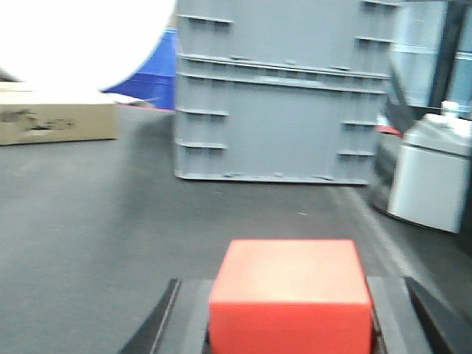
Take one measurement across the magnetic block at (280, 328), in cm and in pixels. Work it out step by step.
Actual size ≈ 3.3 cm
Edges: (208, 328), (373, 328)
Size in the image = 373 - 208 = 165 px
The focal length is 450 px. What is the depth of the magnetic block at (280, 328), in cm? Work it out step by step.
Distance = focal length × actual size / size in the image = 450 × 3.3 / 165 = 9.0 cm
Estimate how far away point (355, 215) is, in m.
0.796
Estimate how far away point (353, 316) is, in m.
0.090
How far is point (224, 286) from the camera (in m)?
0.094
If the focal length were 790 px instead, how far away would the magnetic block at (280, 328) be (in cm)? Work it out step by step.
Distance = focal length × actual size / size in the image = 790 × 3.3 / 165 = 15.8 cm
